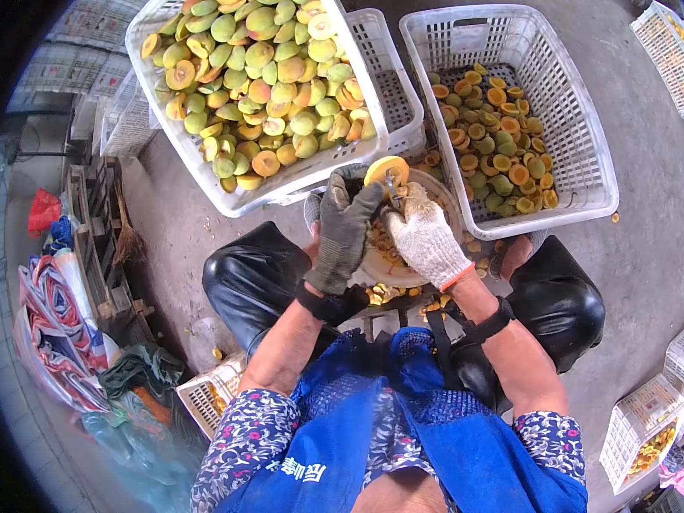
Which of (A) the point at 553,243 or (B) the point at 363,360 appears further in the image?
(A) the point at 553,243

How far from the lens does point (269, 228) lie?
0.601 m

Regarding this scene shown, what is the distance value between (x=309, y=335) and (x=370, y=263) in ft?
1.025

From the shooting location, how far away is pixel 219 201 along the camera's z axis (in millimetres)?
475

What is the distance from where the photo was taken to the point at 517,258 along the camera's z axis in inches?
21.28

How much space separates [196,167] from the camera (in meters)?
0.437

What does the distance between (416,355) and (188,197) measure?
1.100 m

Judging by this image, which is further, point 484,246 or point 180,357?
point 180,357

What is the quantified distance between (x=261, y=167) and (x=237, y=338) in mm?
327

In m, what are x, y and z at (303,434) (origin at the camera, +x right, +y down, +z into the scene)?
(-0.045, 0.178, 0.221)

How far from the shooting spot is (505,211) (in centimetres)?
57.4

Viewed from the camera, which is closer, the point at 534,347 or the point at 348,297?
the point at 534,347

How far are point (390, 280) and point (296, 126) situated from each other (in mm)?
375

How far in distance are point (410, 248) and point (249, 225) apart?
28.94 inches

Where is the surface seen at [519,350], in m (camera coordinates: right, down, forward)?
(0.196, 0.106, 0.231)

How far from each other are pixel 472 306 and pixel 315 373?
0.262 metres

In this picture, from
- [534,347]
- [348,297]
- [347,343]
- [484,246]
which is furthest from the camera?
[484,246]

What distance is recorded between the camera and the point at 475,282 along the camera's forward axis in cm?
26.8

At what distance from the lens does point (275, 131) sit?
496mm

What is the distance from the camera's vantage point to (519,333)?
0.241m

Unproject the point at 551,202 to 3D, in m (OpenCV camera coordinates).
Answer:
(0.555, -0.154, 0.533)

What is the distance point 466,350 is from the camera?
36.4 centimetres

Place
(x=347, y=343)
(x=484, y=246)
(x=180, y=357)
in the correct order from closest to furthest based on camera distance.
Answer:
(x=347, y=343)
(x=484, y=246)
(x=180, y=357)
